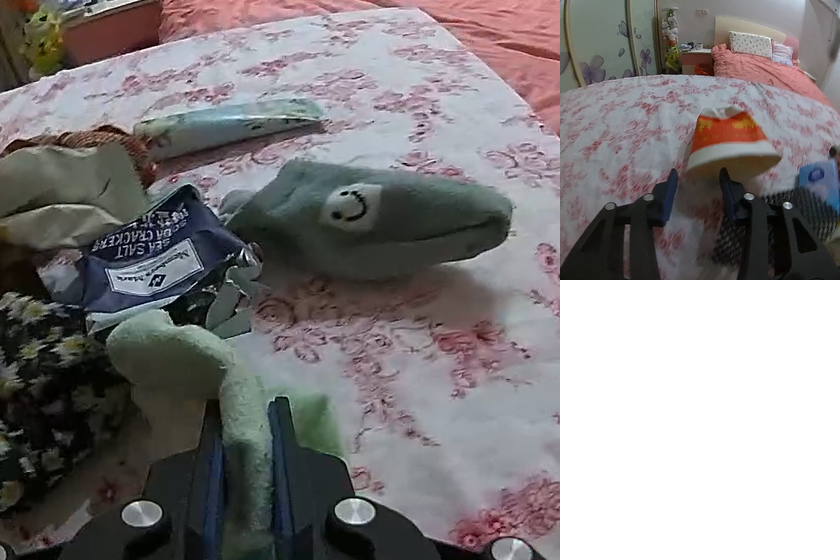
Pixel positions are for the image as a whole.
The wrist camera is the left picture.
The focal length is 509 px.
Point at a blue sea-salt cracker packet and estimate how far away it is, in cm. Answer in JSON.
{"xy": [161, 257], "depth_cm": 16.1}
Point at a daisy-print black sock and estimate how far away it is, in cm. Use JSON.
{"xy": [12, 405], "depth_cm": 13.2}
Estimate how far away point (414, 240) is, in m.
0.170
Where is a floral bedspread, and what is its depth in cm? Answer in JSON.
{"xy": [539, 332], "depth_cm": 15.5}
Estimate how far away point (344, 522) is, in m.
0.072
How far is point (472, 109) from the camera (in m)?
0.255
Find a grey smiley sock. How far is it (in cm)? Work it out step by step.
Pixel: (374, 228)
Edge pixels: (360, 282), (373, 168)
Apparent size = √((373 − 360)² + (282 − 168)²) = 115 px
Physical size ≈ 4.1 cm
Depth = focal length × physical size ÷ apparent size = 509 × 4.1 ÷ 115 = 18.1 cm
